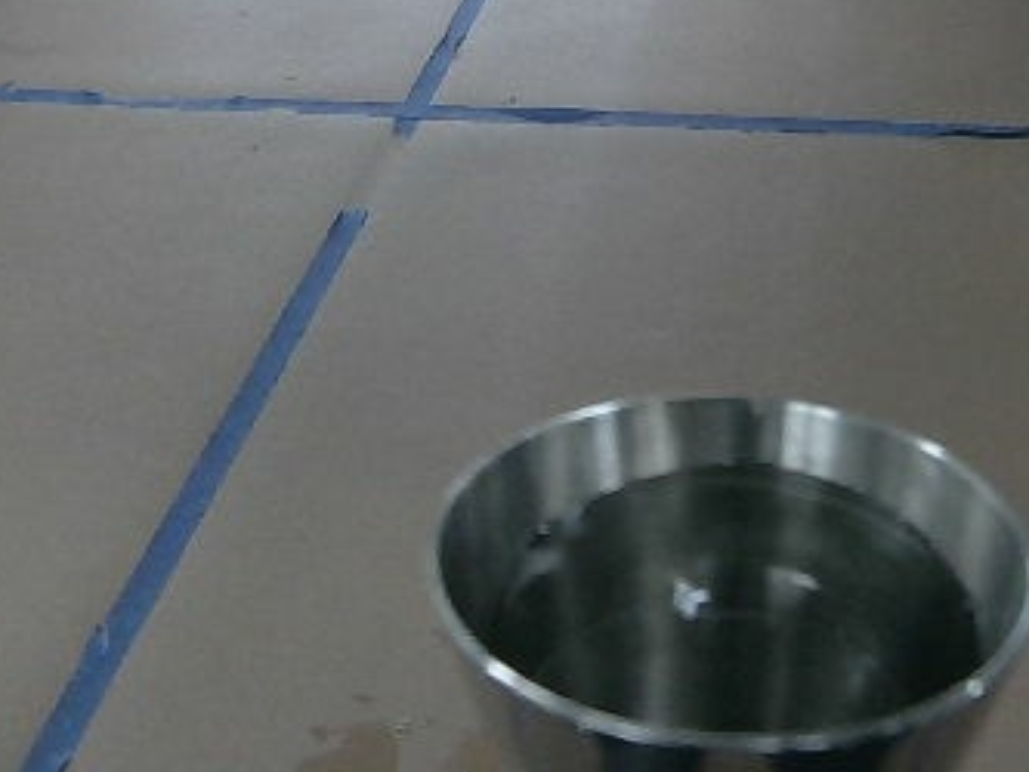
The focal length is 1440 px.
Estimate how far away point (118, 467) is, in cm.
40.0
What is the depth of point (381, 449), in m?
0.400
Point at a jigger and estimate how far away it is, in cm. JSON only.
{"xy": [740, 616], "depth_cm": 14.7}
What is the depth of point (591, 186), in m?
0.510
